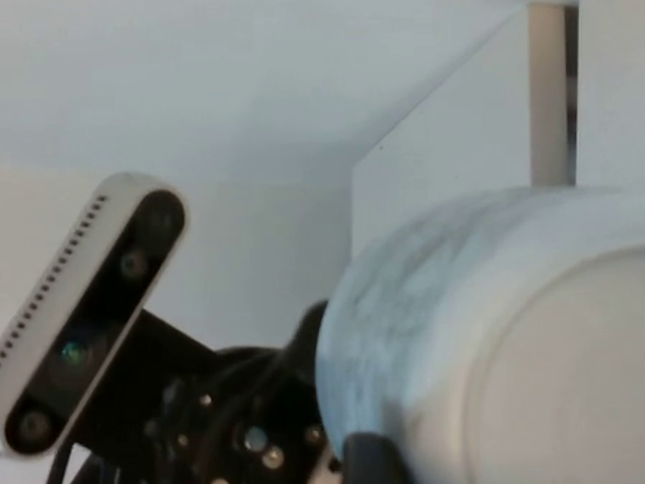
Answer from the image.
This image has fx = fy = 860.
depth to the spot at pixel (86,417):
23.4 cm
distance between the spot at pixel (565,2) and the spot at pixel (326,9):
20.8 cm
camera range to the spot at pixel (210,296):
154.1 cm
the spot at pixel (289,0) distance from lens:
77.6 cm
